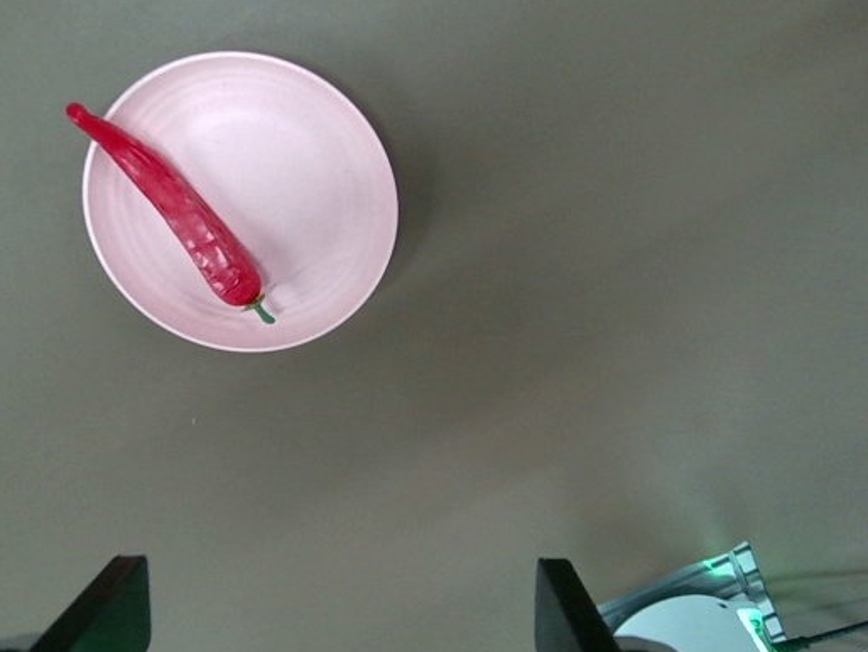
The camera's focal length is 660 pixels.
> Is 200 mm more than the distance from the fingertips to the red chili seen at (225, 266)?
Nope.
> how far to strafe and how far to raise or lower to aim at the pink plate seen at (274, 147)
62 mm to the left, then 153 mm up.
> Along the tool's pointing axis, how far past the tip is the pink plate?
269 mm.
